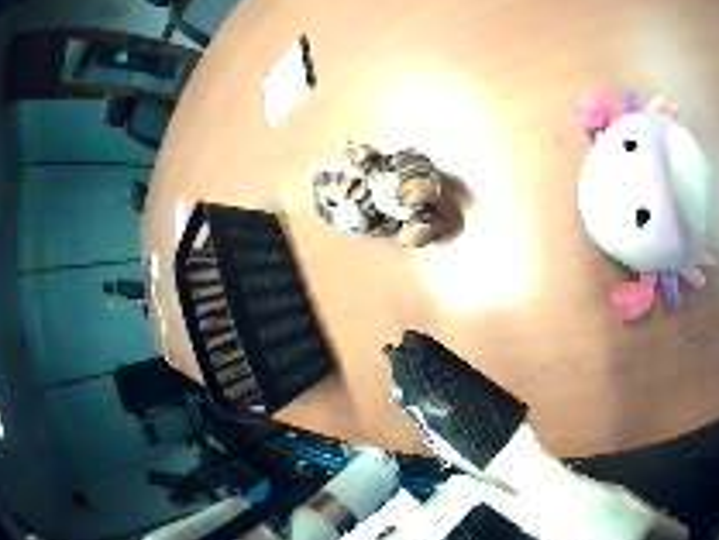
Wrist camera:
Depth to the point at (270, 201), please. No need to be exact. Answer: It's about 49 cm away.
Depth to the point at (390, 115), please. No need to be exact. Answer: It's about 30 cm away.
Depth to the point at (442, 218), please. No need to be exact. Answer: It's about 28 cm away.
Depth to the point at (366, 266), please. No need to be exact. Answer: It's about 35 cm away.
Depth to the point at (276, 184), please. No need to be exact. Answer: It's about 47 cm away.
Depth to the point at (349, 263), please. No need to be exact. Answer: It's about 37 cm away.
